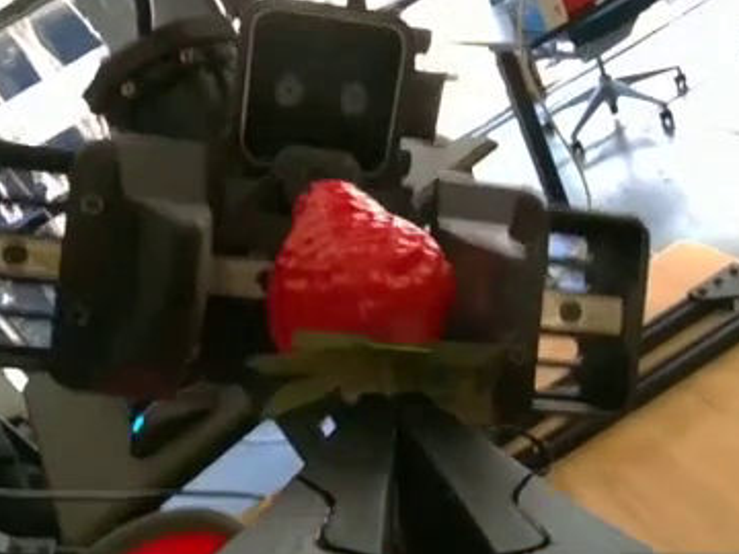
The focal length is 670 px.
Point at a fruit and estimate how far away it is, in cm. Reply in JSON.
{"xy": [362, 284], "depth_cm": 10.8}
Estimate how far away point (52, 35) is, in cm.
320.0
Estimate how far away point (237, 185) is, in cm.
17.8
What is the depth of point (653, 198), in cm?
253.4
